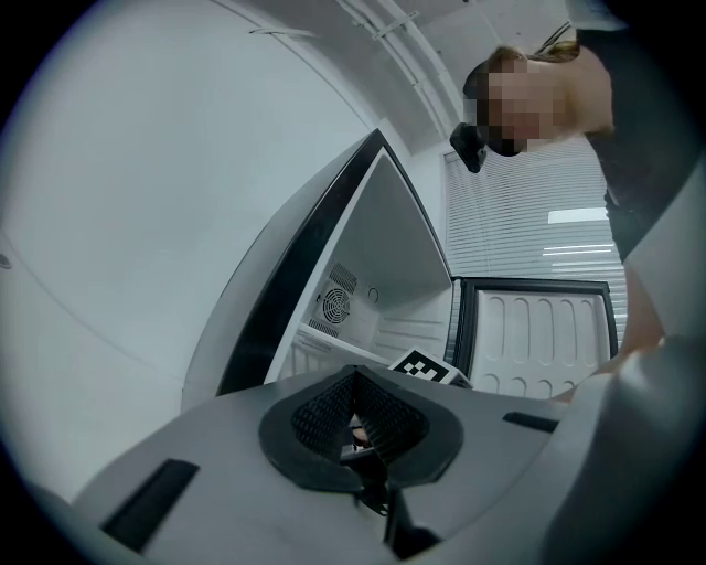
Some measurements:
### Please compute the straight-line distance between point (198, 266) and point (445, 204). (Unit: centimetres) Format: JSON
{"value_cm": 96.6}

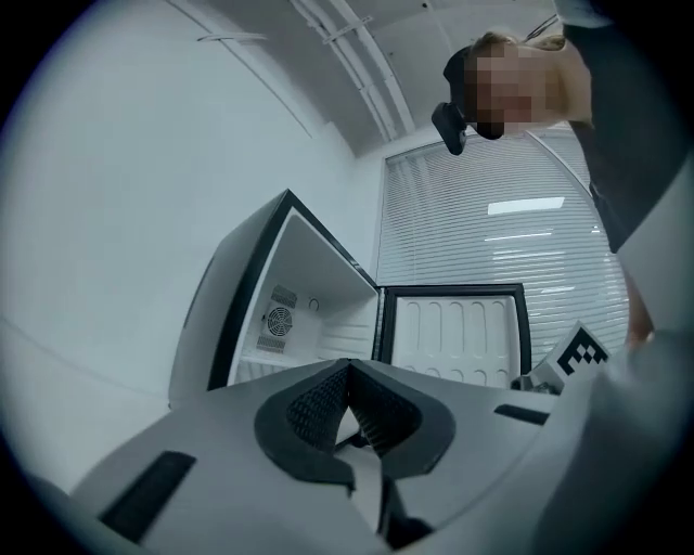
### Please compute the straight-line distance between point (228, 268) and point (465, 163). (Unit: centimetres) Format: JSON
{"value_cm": 119.5}

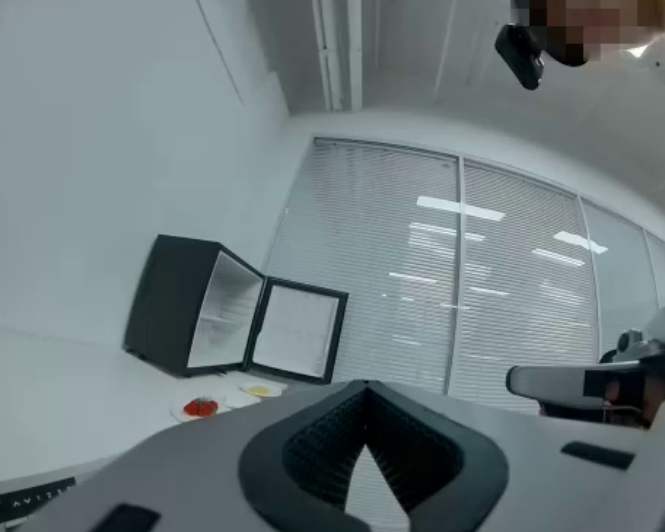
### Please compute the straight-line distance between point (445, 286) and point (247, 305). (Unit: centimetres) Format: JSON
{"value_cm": 104.7}

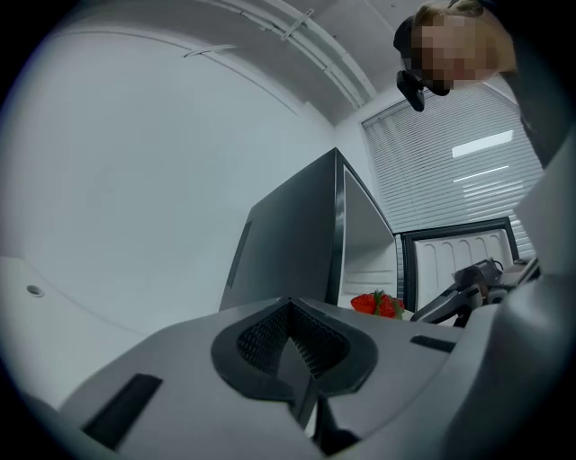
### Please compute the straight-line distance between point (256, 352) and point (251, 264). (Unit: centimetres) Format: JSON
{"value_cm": 22.1}

